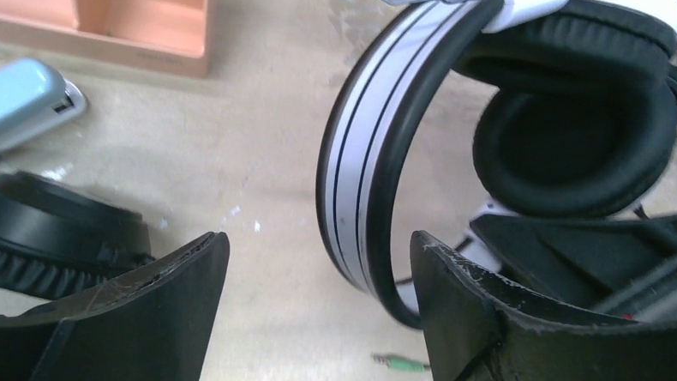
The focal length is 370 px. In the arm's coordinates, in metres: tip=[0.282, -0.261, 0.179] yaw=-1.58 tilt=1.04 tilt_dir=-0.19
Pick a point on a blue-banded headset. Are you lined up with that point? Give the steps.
Blue-banded headset: pixel (570, 37)
Where the gripper would land if lowered straight down: (267, 243)
Error right in the picture ≈ 0.090 m
Error up in the picture ≈ 0.079 m
Picture right, in the arm's axes = (cos(yaw), sin(yaw)) = (cos(-1.58), sin(-1.58)) = (-0.009, -1.000)
Picture up, in the arm's axes = (-sin(yaw), cos(yaw)) = (1.000, -0.009)
Move = error right · picture right + error up · picture up = 0.090 · (-0.009, -1.000) + 0.079 · (1.000, -0.009) = (0.078, -0.091) m
Target = tip + move = (0.282, -0.261) + (0.078, -0.091) = (0.360, -0.352) m
Length of the move = √(0.078² + (-0.091)²) = 0.120 m
Lined up (within 0.02 m)? 0.120 ≥ 0.02, so no
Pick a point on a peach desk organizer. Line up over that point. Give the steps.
Peach desk organizer: pixel (128, 16)
Where the gripper would land if lowered straight down: (267, 243)
Error right in the picture ≈ -0.120 m
Error up in the picture ≈ 0.178 m
Picture right, in the arm's axes = (cos(yaw), sin(yaw)) = (cos(-1.58), sin(-1.58)) = (-0.009, -1.000)
Picture up, in the arm's axes = (-sin(yaw), cos(yaw)) = (1.000, -0.009)
Move = error right · picture right + error up · picture up = -0.120 · (-0.009, -1.000) + 0.178 · (1.000, -0.009) = (0.179, 0.118) m
Target = tip + move = (0.282, -0.261) + (0.179, 0.118) = (0.461, -0.143) m
Length of the move = √(0.179² + 0.118²) = 0.214 m
Lined up to begin with (within 0.02 m)? 0.214 ≥ 0.02, so no
